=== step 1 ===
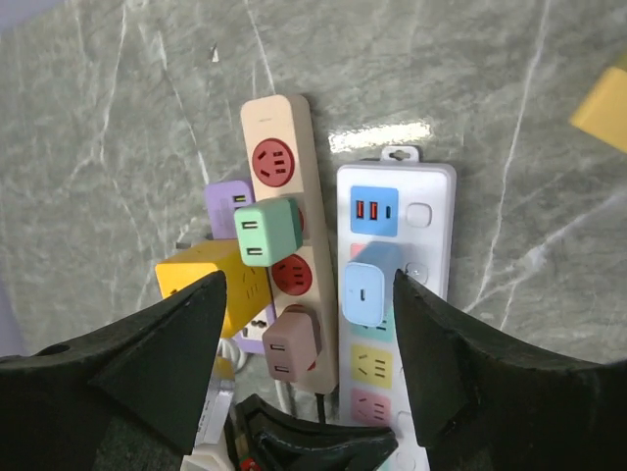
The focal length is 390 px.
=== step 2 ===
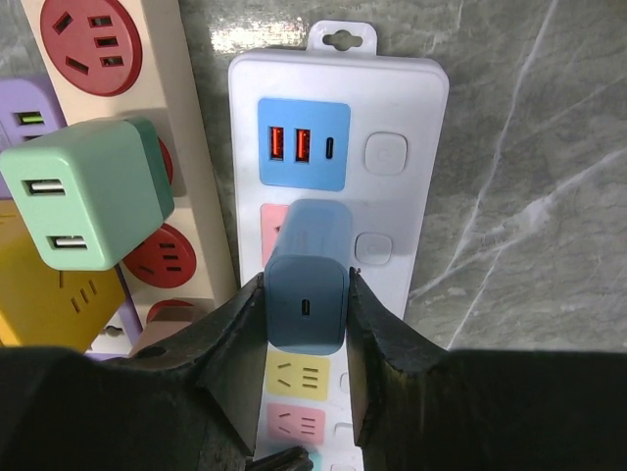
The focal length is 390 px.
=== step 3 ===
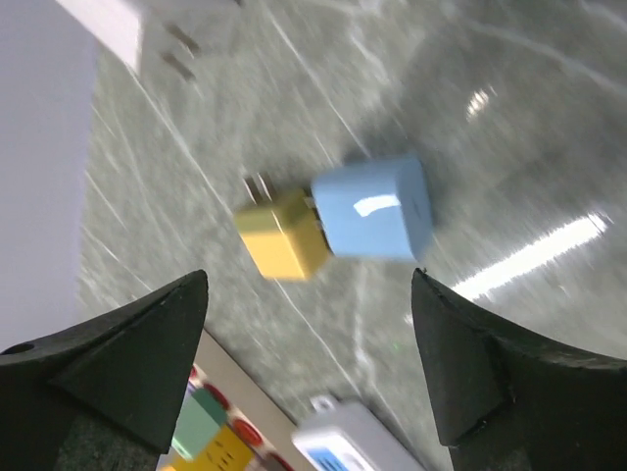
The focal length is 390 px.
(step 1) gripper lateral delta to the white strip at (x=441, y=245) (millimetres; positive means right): 83
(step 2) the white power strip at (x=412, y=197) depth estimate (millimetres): 149
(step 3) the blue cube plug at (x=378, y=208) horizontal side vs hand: right
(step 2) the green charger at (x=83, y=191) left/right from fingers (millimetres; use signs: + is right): -62
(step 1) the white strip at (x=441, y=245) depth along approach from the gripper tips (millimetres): 75
